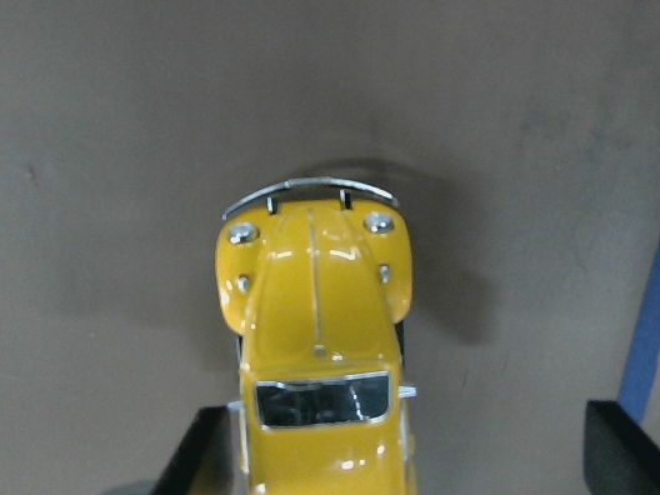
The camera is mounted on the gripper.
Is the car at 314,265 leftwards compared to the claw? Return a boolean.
True

